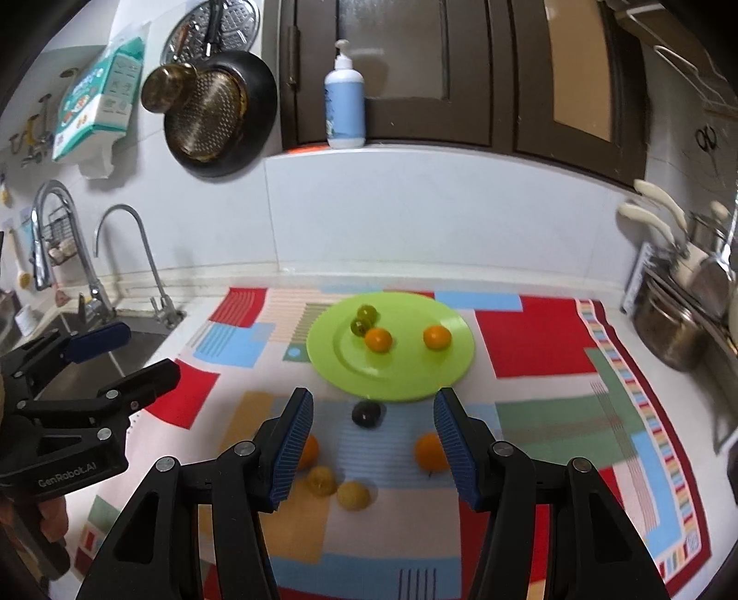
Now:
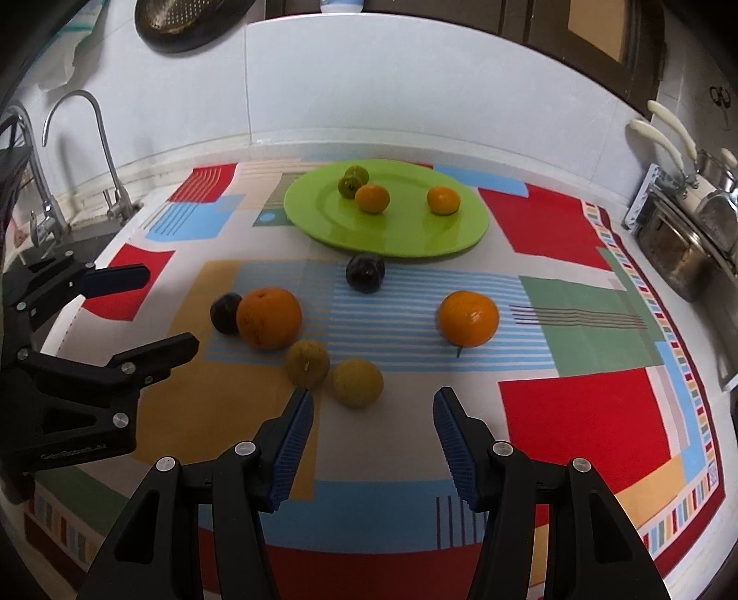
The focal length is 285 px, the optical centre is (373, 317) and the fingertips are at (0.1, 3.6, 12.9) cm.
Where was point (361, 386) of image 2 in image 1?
[357, 498]
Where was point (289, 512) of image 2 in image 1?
[303, 569]
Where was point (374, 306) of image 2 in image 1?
[374, 439]
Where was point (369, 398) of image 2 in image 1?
[363, 505]
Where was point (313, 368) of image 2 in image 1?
[324, 485]
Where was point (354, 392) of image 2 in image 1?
[352, 501]
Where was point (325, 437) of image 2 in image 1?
[331, 527]
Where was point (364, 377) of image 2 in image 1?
[359, 494]
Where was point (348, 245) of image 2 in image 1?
[357, 390]
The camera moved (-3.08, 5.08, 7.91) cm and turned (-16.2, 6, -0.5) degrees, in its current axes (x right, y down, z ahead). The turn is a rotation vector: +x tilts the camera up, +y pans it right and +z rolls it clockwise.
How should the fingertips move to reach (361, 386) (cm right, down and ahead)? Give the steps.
In image 1: (357, 498)
Lens distortion: too large to triangulate
Depth ≈ 14.5 cm
Right of the camera = (x − centre x) × depth ÷ focal length = (361 − 373) × 14.5 ÷ 285 = -0.6 cm
Down from the camera = (y − centre y) × depth ÷ focal length = (386 − 317) × 14.5 ÷ 285 = 3.5 cm
Offset = (right, down, depth) − fingertips = (-0.6, 3.5, 14.5) − (0.1, 3.6, 12.9) = (-0.7, -0.1, 1.6) cm
If I closed now, would that point be between the fingertips? no
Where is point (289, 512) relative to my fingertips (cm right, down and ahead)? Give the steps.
In image 1: (303, 569)
Lens distortion: too large to triangulate
Depth ≈ 11.5 cm
Right of the camera ≈ -4.2 cm
Down from the camera ≈ 9.9 cm
Offset = (right, down, depth) − fingertips = (-4.2, 9.9, 11.5) − (0.1, 3.6, 12.9) = (-4.3, 6.3, -1.4) cm
If I closed now, would that point be between the fingertips? no
